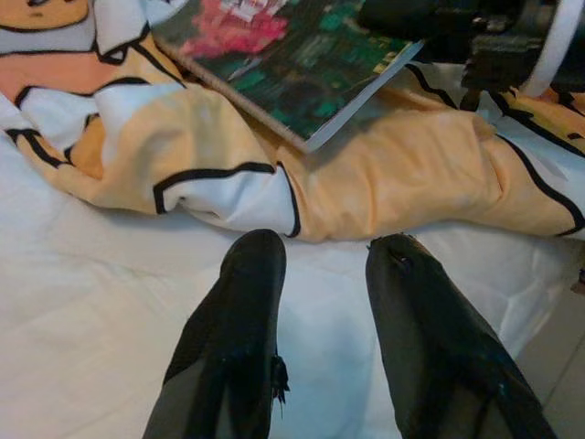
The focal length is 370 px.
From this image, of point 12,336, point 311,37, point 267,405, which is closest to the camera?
point 267,405

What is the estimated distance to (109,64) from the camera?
0.934 ft

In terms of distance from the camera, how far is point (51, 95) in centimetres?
26.8

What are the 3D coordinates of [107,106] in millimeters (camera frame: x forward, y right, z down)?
(189, -97, -59)

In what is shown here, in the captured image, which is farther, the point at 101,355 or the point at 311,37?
the point at 311,37

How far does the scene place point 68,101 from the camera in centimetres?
26.7

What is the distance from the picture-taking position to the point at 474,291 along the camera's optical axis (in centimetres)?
25.7

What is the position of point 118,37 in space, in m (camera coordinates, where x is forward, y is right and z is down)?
(0.285, -0.138, -0.142)

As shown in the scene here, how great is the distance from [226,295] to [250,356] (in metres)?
0.01

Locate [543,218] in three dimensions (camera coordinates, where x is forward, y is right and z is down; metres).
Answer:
(0.250, 0.167, -0.002)

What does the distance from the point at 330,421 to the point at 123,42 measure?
0.30 metres

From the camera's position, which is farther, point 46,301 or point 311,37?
point 311,37

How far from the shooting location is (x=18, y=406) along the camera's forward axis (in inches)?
6.87

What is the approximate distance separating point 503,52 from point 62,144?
0.882ft

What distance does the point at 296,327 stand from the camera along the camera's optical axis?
8.45 inches

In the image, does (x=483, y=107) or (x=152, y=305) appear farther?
(x=483, y=107)

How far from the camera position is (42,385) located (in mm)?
180

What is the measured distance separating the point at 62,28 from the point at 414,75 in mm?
289

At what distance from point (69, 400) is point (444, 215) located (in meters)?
0.23

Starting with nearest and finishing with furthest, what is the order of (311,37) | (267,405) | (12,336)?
(267,405), (12,336), (311,37)

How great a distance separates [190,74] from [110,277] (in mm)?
157

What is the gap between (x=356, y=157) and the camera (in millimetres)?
237

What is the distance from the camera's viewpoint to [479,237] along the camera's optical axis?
266 mm
